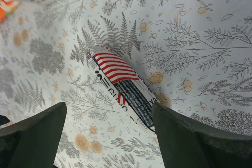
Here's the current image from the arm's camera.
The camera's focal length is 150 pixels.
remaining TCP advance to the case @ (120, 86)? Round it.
0.05 m

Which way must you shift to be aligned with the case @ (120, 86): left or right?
Right

